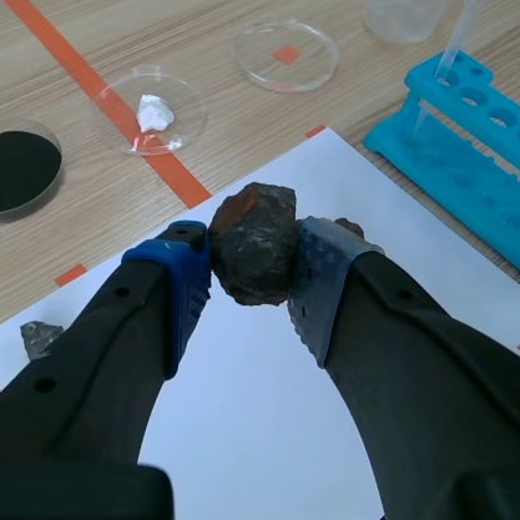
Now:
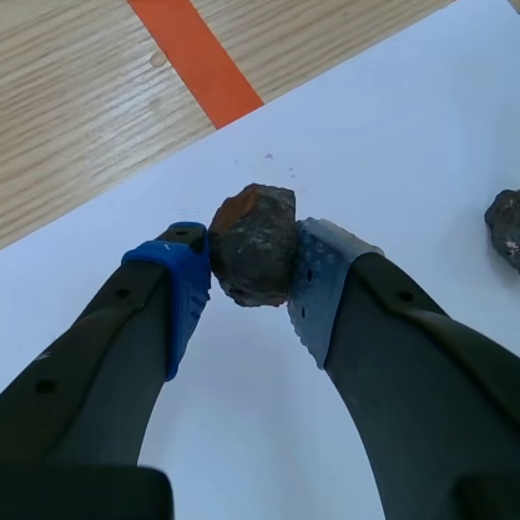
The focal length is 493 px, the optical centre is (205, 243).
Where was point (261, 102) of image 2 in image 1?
[210, 195]
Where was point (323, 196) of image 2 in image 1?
hidden
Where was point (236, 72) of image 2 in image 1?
[197, 183]
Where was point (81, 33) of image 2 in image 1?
[122, 174]
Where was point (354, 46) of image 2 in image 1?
[257, 165]
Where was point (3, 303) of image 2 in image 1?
[94, 290]
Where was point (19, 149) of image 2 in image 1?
[97, 226]
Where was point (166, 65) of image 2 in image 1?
[163, 184]
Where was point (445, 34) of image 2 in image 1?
[305, 154]
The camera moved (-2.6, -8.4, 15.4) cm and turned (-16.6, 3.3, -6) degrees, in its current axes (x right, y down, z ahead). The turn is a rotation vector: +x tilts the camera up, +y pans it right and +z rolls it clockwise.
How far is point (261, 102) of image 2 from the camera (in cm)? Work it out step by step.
Match in image 1: (210, 195)
Lens distortion: small
Without the rotation = (210, 195) rotated by (16.6, -3.3, 6) degrees = (194, 42)
Shift in x = 194 - 261 = -67 px
Pixels from centre = 194 - 205 = -11 px
Depth = (focal length * move right - pixels from centre * move ahead) / shift = (493 * (-2.6) - (-11) * 15.4) / (-67) = (-1281.8 - (-169.4)) / (-67) = -1112.4 / (-67) = 16.6 cm
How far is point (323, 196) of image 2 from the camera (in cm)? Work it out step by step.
Match in image 1: hidden, so can't triangulate
Estimated depth: about 16.3 cm
